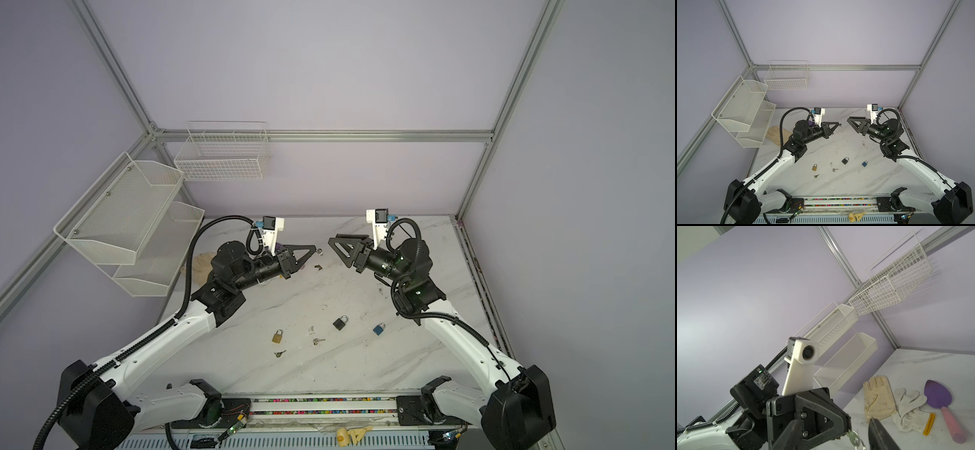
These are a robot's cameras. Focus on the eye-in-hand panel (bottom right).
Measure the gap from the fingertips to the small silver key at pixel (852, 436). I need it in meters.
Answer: around 0.066 m
